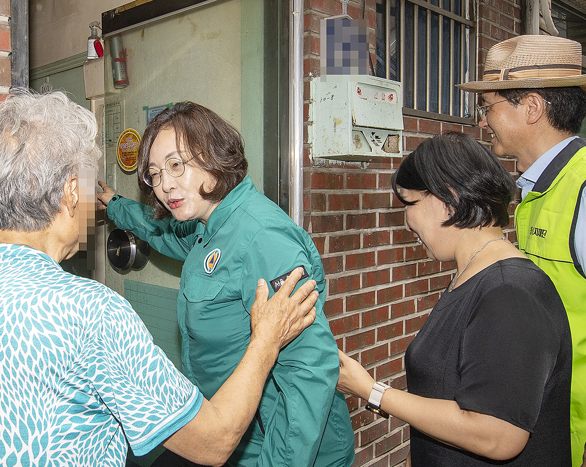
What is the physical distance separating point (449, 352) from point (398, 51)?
2262 mm

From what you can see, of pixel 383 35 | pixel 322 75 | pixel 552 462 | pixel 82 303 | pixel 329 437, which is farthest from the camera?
pixel 383 35

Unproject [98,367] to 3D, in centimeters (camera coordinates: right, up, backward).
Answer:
(-38, -26, -113)

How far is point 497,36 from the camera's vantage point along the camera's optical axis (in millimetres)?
4157

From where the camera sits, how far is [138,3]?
137 inches

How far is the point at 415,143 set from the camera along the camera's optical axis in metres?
3.43

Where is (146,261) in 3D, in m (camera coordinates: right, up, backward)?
(-0.88, -0.17, -3.49)

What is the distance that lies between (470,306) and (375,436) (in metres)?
1.85

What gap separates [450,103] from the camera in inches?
152

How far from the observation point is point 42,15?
4.65m

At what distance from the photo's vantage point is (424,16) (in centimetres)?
361

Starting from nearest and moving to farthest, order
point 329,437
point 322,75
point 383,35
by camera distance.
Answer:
point 329,437 < point 322,75 < point 383,35

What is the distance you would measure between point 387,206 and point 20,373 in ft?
7.84

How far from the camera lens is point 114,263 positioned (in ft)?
11.1

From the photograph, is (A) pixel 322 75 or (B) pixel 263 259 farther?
(A) pixel 322 75

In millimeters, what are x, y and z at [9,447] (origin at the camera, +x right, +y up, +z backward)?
(-553, -417, -1111)

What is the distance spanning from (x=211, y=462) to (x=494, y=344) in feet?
2.37

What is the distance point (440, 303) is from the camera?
1668 millimetres

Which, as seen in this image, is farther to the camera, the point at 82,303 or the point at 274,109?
the point at 274,109

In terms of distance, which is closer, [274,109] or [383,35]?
[274,109]

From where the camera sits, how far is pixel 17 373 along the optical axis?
110cm

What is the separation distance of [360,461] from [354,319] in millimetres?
745

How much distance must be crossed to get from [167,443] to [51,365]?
307 millimetres
